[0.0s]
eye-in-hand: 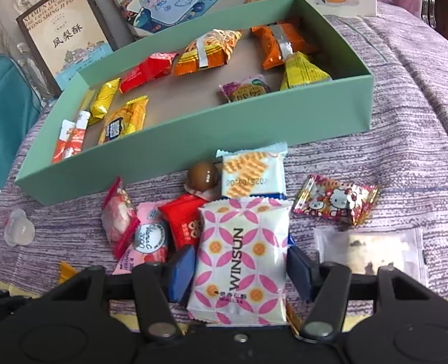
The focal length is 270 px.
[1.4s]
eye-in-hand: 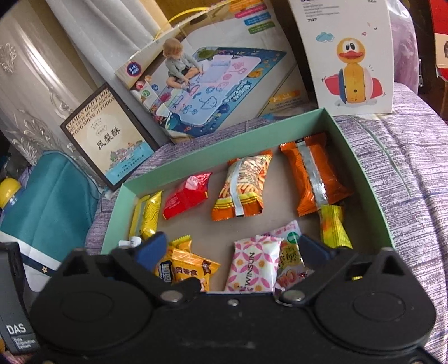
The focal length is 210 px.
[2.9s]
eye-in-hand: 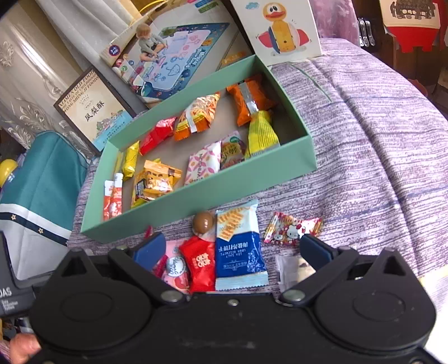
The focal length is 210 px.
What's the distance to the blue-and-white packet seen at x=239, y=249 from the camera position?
Depth: 20.3 centimetres.
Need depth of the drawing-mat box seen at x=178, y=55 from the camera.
Estimated at 40.3 centimetres.
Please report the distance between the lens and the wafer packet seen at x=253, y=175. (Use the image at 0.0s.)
19.2 centimetres, roughly.
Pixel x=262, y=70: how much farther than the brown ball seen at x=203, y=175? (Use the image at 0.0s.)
Depth difference is 8.7 centimetres.
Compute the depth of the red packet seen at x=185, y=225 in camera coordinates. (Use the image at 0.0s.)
Roughly 18.2 centimetres from the viewpoint.
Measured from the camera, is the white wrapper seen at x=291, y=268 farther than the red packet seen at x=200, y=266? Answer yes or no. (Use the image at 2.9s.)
No
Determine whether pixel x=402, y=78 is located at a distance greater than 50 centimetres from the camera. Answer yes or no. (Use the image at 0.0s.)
No
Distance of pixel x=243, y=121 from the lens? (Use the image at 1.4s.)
41.1 centimetres from the camera.
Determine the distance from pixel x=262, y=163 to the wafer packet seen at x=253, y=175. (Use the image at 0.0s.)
Roughly 1.2 centimetres.
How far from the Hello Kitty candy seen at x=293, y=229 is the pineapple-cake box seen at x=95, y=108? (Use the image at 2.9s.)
Around 57.8 centimetres.
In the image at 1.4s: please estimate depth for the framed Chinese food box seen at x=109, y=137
42.4 centimetres from the camera.
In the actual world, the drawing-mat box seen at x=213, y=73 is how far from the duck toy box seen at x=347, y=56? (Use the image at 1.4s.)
Close to 22.4 centimetres.
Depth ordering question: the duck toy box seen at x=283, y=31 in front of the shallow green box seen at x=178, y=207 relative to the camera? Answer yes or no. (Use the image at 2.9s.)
No
